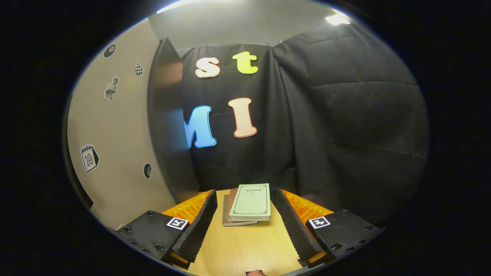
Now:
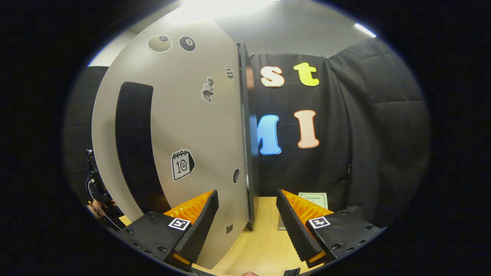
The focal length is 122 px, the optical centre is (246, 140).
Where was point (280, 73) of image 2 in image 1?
[216, 63]
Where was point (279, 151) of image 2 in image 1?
[214, 142]
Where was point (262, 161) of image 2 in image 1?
[197, 154]
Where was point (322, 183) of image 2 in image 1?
[266, 173]
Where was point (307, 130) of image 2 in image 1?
[243, 118]
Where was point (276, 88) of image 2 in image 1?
[210, 78]
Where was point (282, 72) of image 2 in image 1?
[219, 62]
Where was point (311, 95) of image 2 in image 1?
[248, 82]
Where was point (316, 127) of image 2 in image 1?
[252, 115]
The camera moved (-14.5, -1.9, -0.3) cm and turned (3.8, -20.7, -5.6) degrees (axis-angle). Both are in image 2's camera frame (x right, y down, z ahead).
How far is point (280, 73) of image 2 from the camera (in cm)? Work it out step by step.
In image 1: (216, 63)
Lens distortion: too large to triangulate
Estimated depth ≈ 80.7 cm
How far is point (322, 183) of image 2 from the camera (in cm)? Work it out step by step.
In image 1: (266, 173)
Lens distortion: too large to triangulate
Estimated depth ≈ 73.6 cm
